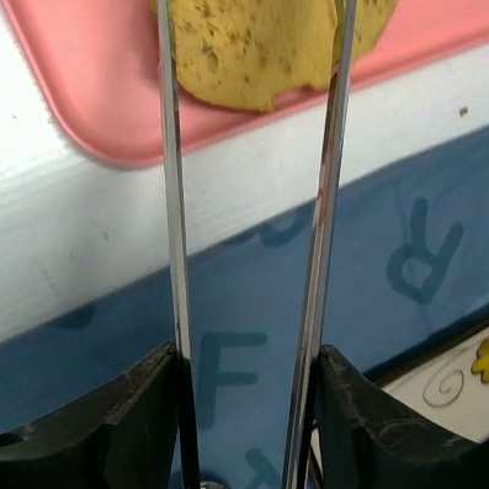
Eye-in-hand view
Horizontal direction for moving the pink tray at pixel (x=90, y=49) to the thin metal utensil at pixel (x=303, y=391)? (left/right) right
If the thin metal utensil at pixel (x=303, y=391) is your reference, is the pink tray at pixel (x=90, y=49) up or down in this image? up
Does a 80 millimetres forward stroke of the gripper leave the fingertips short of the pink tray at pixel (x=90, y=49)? Yes.
